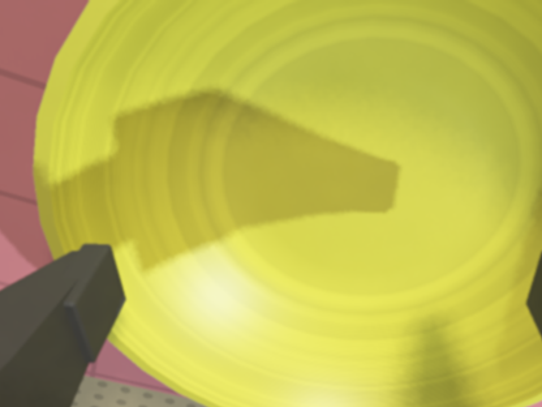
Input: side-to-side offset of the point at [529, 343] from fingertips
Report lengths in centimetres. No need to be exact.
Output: right: 6 cm
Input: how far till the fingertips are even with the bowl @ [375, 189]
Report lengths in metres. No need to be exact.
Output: 0.04 m
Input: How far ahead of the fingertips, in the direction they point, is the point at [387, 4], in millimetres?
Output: 29 mm
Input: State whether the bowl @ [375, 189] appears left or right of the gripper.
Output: right
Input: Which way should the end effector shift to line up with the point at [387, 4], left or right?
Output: right
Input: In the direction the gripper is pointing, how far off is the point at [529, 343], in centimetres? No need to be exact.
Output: 2 cm
